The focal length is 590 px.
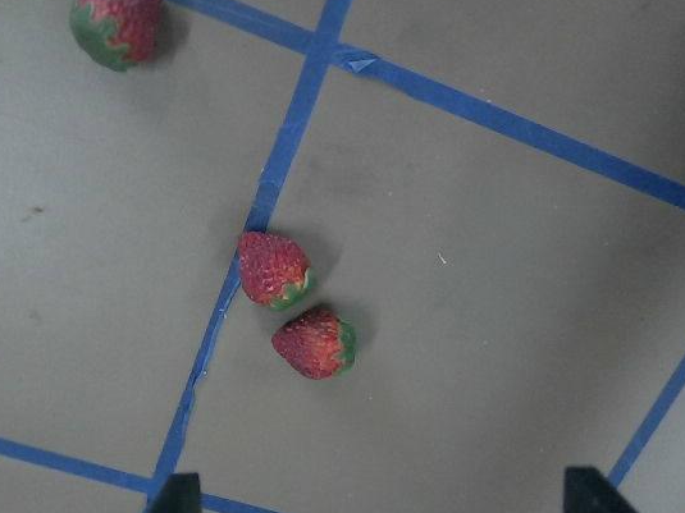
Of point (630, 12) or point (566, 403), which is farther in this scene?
point (566, 403)

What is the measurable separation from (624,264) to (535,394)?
8.0 cm

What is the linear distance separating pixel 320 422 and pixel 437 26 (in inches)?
7.75

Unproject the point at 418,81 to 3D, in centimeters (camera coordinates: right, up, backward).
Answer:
(3.2, 7.6, -25.8)

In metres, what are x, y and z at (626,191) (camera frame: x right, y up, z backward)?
(0.133, 0.031, -0.282)

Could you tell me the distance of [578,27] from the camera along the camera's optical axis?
0.258 metres

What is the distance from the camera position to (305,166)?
26.5 centimetres

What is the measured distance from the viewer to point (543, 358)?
305 mm

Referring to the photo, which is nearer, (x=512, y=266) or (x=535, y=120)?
(x=535, y=120)

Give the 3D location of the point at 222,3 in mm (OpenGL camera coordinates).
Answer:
(-49, 103, -242)

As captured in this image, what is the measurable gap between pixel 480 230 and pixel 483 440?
0.117 metres

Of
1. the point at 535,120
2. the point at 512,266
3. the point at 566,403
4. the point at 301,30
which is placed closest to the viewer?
the point at 301,30

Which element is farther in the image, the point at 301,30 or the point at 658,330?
the point at 658,330

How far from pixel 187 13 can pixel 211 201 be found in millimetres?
78

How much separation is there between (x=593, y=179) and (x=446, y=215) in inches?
2.77

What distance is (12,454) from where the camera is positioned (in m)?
0.294

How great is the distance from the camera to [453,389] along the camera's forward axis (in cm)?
30.6

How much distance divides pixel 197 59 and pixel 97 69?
0.041m

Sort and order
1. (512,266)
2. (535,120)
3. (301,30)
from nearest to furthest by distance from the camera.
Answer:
(301,30)
(535,120)
(512,266)

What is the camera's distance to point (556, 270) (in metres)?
0.291

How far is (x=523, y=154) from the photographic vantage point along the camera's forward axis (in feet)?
0.892

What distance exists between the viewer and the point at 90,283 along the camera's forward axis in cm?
27.2

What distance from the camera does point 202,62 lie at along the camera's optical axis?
0.248 metres
